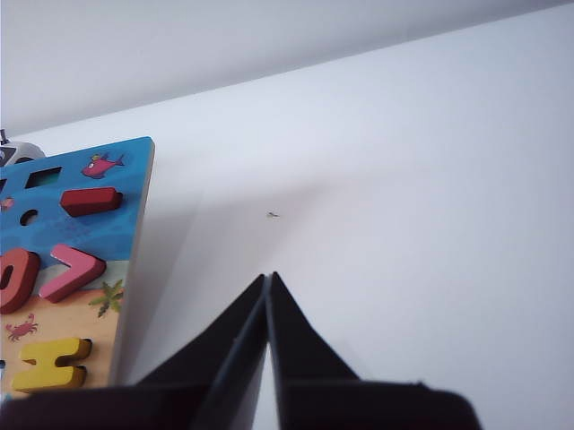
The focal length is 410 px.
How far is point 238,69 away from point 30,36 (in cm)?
27.0

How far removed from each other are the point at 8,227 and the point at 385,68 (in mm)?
387

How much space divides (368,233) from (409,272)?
4.0 centimetres

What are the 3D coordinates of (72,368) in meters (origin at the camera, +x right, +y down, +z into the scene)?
(-0.102, 0.072, 0.190)

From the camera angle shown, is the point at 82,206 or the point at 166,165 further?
the point at 166,165

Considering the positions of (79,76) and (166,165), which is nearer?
(166,165)

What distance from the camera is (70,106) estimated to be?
0.60 m

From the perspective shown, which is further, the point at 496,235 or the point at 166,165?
the point at 166,165

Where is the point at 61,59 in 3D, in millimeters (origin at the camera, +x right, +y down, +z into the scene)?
(-312, -209, 554)

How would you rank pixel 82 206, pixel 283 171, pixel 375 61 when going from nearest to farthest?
1. pixel 82 206
2. pixel 283 171
3. pixel 375 61

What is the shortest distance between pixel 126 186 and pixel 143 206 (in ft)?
0.07

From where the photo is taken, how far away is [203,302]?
0.24m

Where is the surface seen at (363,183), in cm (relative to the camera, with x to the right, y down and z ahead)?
(5.2, -2.2, 29.5)

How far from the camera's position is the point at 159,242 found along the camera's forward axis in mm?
291

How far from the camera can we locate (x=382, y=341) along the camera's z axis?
7.61 inches

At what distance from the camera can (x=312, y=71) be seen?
0.50 meters

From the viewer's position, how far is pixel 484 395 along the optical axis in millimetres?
166

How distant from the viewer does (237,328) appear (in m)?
0.09

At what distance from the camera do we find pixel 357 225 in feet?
0.85

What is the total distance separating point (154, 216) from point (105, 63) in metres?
0.35

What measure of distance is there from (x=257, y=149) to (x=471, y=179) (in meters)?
0.18

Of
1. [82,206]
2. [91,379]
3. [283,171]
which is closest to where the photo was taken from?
[91,379]

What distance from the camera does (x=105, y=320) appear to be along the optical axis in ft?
0.69
